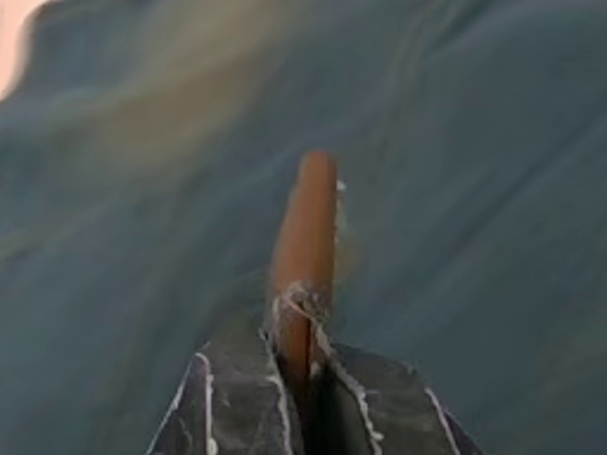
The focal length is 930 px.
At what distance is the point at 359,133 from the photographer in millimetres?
305

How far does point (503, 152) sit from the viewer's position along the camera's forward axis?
0.870 feet

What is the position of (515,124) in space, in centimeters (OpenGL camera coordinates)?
(5.9, 2.9, -27.0)

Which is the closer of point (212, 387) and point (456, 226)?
point (212, 387)

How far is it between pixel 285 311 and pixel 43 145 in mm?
366

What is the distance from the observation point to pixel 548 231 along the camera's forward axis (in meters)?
0.241

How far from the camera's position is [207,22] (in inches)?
16.71

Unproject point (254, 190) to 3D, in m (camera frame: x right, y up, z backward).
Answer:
(-0.017, 0.012, -0.314)

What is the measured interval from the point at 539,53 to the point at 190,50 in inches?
7.12

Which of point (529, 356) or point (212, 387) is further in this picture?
point (529, 356)

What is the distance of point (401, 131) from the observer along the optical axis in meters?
0.294

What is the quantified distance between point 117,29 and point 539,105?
27.0 centimetres

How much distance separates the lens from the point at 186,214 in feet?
1.087

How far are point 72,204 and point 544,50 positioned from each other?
199 millimetres

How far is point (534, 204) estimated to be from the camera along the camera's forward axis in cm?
24.8

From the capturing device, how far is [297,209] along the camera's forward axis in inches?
4.07

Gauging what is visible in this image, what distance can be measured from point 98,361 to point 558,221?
15.3 cm

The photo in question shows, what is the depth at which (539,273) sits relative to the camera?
0.233 m

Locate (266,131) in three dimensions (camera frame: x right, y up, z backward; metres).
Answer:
(-0.014, 0.034, -0.336)

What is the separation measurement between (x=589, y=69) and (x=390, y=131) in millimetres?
61
